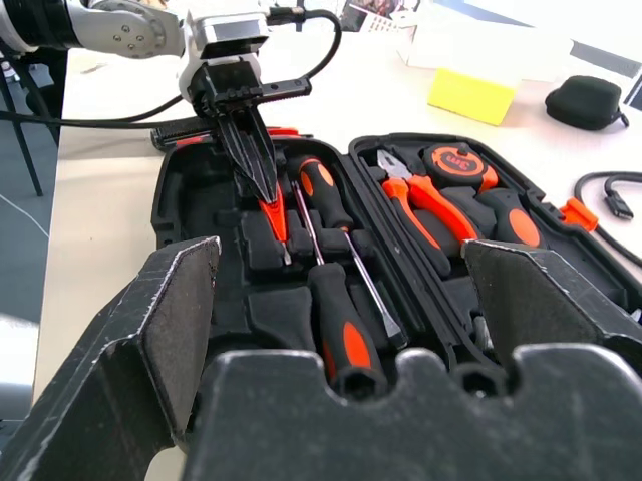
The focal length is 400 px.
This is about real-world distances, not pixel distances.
Query: Length of the straight line joining point (320, 337) and point (373, 322)?
Result: About 33 millimetres
Query: please estimate depth for point (373, 322)
Result: About 220 millimetres
Query: How far from the camera would you say point (92, 250) is?
Result: About 259 millimetres
Query: Next, the distance between point (213, 189) and point (444, 34).
Result: About 507 millimetres
Query: How far is point (253, 205) from where the picture was taken?
Result: About 293 millimetres
Query: From the camera, how far is point (213, 189)?
Result: About 303 millimetres
